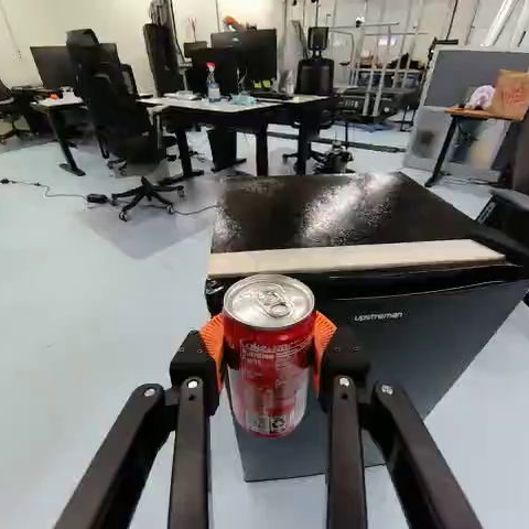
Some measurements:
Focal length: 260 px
**Question:** Teleop here, how wide is the red can so I can set the jaws? Use inches.
**Answer:** approximately 1.8 inches

**Question:** What is the true length of the red can, not its size in pixels? Use inches.
**Answer:** approximately 4.2 inches

**Question:** What is the depth value of the red can? Use inches.
**Answer:** approximately 5.7 inches

